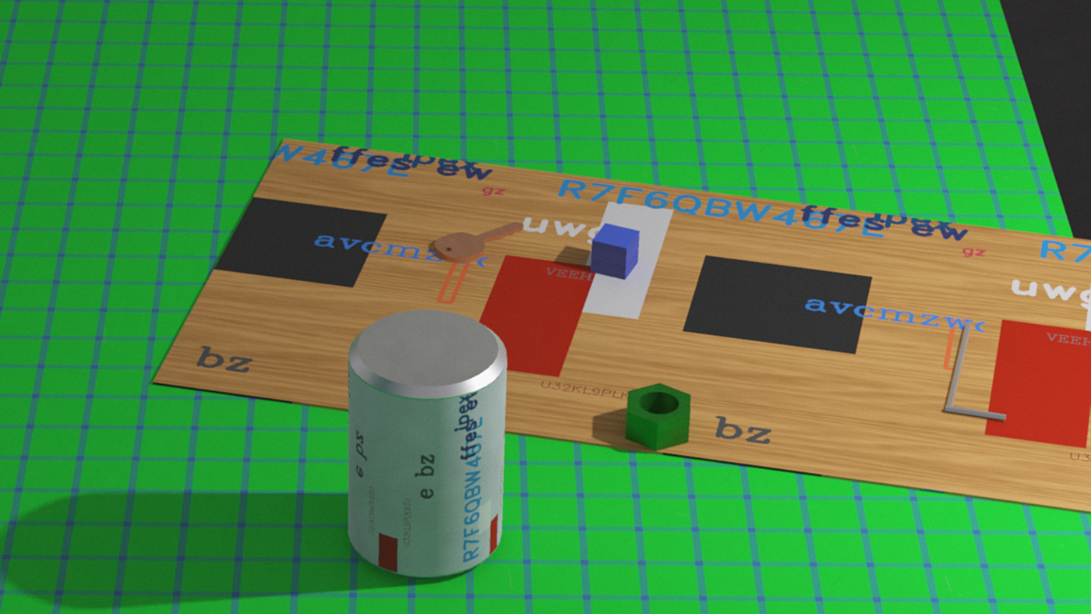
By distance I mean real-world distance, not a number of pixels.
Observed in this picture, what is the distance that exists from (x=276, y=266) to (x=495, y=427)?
0.30 meters

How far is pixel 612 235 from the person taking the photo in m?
1.82

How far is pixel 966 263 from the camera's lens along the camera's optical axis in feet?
6.07

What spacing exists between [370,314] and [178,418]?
5.40 inches

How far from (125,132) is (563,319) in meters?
0.32

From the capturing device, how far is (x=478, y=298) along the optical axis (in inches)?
71.01

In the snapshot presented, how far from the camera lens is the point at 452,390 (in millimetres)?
1535

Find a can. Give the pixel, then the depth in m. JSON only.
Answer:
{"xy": [426, 443], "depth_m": 1.546}

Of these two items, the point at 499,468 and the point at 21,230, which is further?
the point at 21,230

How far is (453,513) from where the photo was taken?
1.57m

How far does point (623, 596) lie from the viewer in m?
1.59

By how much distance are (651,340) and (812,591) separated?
0.739 feet

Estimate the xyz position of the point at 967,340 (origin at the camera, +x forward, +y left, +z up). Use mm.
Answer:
(1780, -224, -18)

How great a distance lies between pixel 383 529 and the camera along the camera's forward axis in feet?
5.18

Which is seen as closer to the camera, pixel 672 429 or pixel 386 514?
pixel 386 514

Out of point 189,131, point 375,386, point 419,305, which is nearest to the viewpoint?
point 375,386

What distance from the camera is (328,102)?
1986 mm

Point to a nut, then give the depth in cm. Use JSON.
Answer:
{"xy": [658, 417], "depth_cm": 168.2}

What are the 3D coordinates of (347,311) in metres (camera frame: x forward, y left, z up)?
(1.788, 0.106, -0.002)
